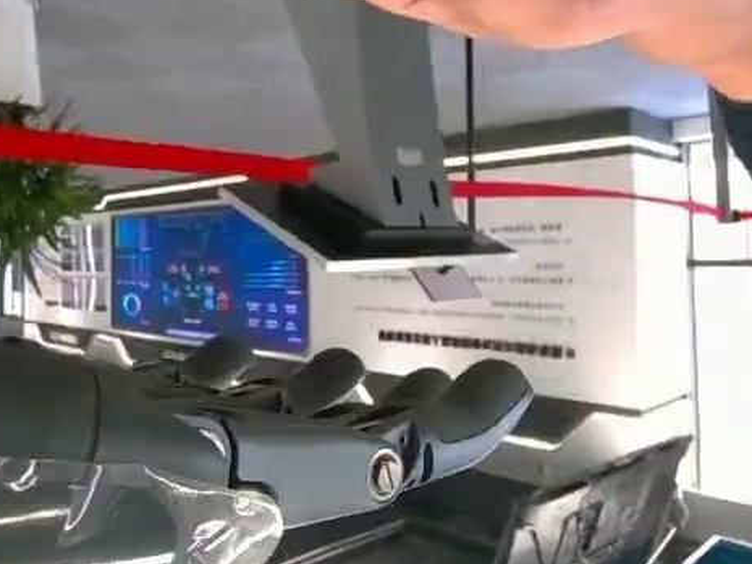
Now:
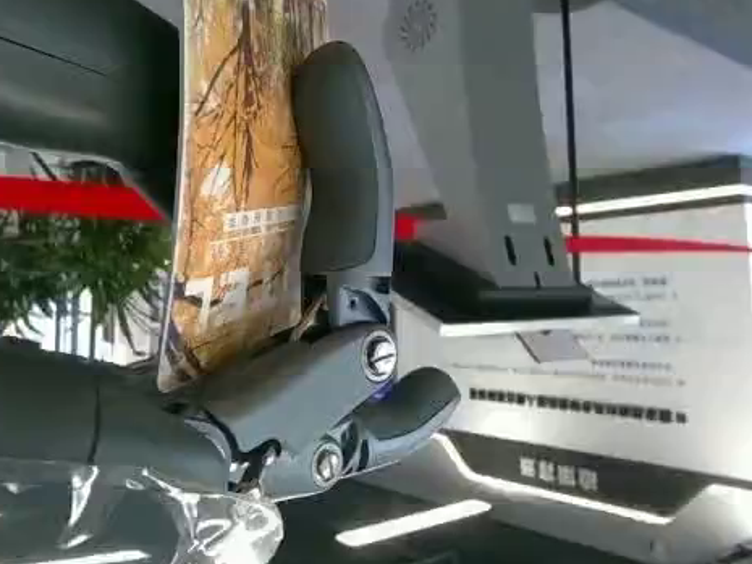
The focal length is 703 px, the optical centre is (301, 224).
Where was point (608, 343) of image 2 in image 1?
[507, 285]
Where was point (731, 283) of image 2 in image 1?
[617, 228]
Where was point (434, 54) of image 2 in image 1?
[329, 1]
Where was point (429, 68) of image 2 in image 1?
[324, 15]
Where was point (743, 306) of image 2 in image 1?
[628, 249]
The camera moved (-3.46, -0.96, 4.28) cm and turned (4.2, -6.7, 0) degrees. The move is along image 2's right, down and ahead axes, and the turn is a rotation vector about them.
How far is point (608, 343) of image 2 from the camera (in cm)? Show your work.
Match in image 1: (507, 285)
Lens distortion: small
Corrected for the turn = (507, 285) rotated by (-4.2, 6.7, 0) degrees = (602, 341)
Disparity in x = 602 - 608 = -6 px, too small to triangulate
Estimated depth: about 588.3 cm
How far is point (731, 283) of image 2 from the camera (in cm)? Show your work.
Match in image 1: (617, 228)
Lens distortion: small
Corrected for the turn = (617, 228) rotated by (-4.2, 6.7, 0) degrees = (723, 282)
Disparity in x = 723 - 731 = -8 px, too small to triangulate
Estimated depth: about 522.3 cm
